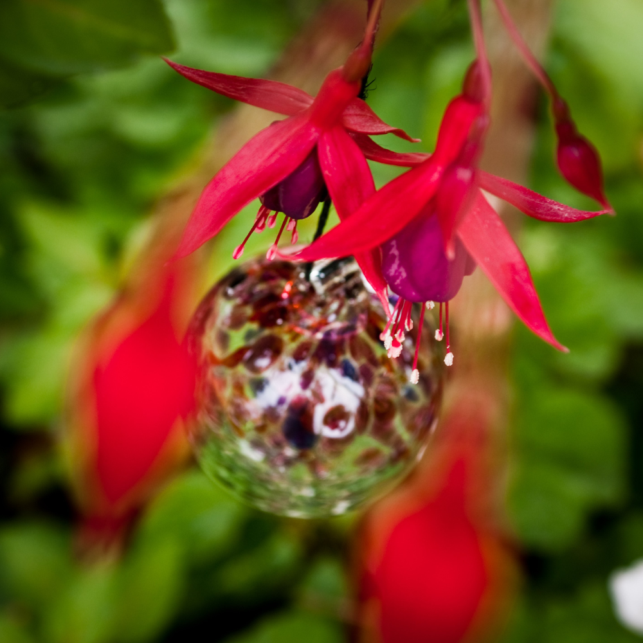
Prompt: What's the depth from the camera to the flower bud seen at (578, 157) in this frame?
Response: about 0.197 metres

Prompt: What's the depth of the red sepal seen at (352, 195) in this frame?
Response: about 0.183 metres

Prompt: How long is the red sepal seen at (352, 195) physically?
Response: about 0.035 metres

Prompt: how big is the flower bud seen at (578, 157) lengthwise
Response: about 0.023 metres

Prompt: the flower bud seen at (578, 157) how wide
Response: about 0.008 metres

